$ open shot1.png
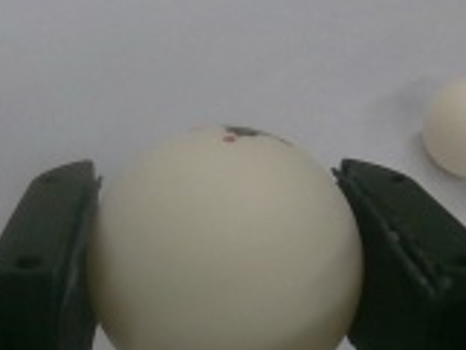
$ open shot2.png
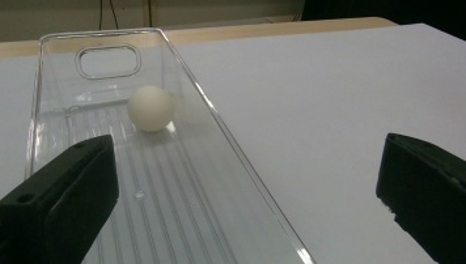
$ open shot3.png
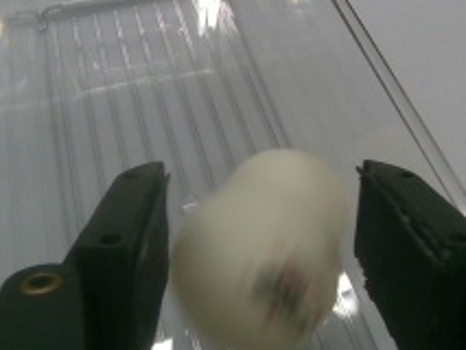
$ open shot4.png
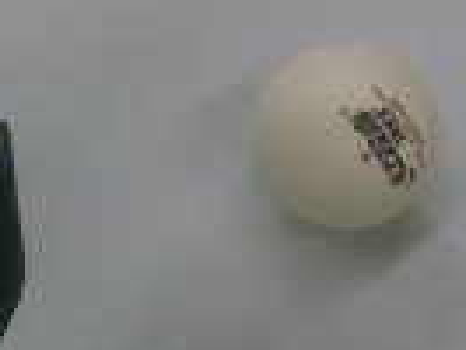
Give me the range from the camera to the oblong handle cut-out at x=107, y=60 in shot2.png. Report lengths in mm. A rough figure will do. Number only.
278
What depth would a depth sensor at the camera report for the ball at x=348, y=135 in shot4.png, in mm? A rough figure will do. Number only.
144
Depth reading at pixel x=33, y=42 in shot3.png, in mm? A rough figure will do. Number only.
218
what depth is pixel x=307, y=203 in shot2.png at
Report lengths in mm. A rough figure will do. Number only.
222
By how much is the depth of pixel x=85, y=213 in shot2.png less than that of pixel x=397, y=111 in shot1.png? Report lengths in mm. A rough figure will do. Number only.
205
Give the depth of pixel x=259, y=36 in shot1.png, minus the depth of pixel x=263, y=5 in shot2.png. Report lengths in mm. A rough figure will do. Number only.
-1350
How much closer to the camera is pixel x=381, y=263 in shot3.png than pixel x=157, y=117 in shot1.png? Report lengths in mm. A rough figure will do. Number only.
163
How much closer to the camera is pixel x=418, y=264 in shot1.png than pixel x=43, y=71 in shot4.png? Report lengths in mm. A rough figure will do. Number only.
117
